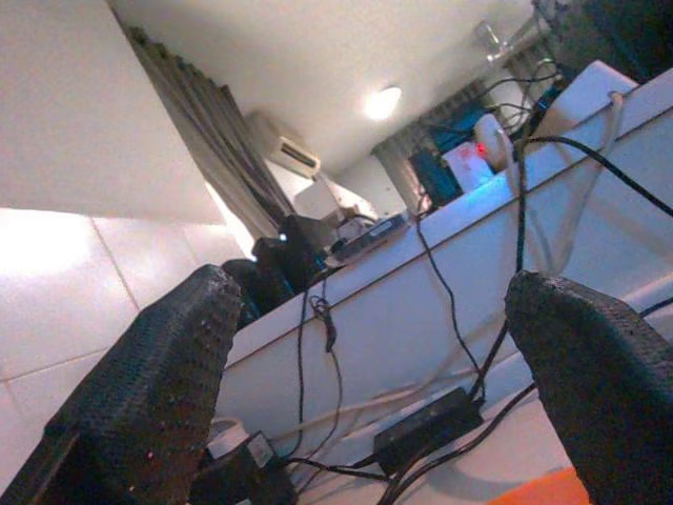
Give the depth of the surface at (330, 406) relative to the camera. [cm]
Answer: 57.5 cm
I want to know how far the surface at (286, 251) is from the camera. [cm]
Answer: 64.0 cm
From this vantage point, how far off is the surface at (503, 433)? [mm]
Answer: 434 mm
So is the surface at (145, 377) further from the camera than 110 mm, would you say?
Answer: no
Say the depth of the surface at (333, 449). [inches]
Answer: 22.3 in
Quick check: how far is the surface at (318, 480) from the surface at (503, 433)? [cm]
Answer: 25.8 cm
